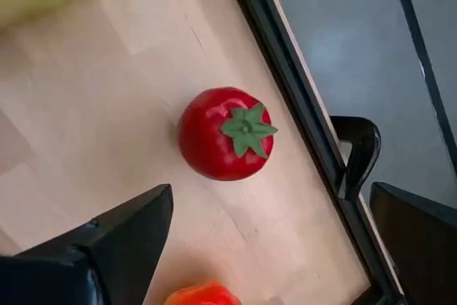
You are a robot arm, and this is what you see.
To bring the fingertips to the red tomato near (223, 134), the gripper must move 23 mm left, 3 mm up and 78 mm forward.
The black frame rail near (311, 127) has a depth from the camera of 258 mm.
Aligning the TCP with the black frame rail near (311, 127) requires a shift to the right.
